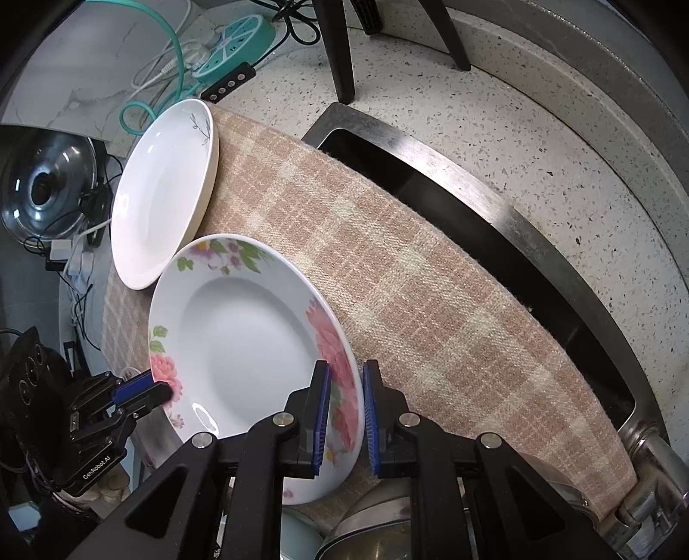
1. How much farther from the viewer is the sink at pixel (495, 241) than the spot at pixel (313, 422) in centimetres?
It's 6.6 cm farther away.
2. Which has more distance from the camera: the spot at pixel (192, 152) or the spot at pixel (316, 210)?
The spot at pixel (192, 152) is deeper.
3. I want to know how far the spot at pixel (164, 177) is from the camera. Answer in centimetres.
About 20.3 cm.
4. If I'm looking through this camera, how far away is the spot at pixel (562, 216) in centimetres?
I'd say 12.7 cm.
5. Quick one: depth of the spot at pixel (203, 128) in centimetres?
17.4 cm or so.
6. What's the depth to the spot at pixel (473, 227) in centimetres?
14.7 cm.
7. Estimate the real-world distance between the spot at pixel (313, 422) and the sink at pixel (495, 241). Answer in centimetres.
Somewhere around 14.3 cm.
